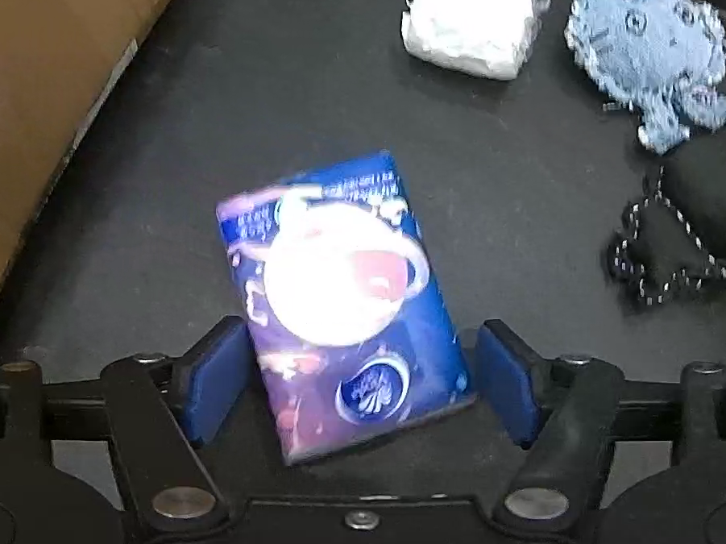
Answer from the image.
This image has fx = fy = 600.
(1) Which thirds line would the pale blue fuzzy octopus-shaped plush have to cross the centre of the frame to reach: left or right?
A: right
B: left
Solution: B
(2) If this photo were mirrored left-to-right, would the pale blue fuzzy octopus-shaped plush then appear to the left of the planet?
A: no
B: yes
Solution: B
